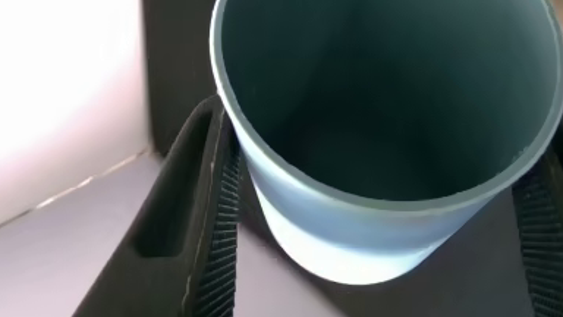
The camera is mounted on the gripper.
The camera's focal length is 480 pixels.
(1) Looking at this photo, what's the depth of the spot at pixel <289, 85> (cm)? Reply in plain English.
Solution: It's about 14.4 centimeters away.
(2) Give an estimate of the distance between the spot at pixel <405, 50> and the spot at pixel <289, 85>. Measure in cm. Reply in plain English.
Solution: About 3.6 centimeters, straight-line.
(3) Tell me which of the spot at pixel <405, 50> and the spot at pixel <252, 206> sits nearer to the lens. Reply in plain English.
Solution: The closer one is the spot at pixel <405, 50>.
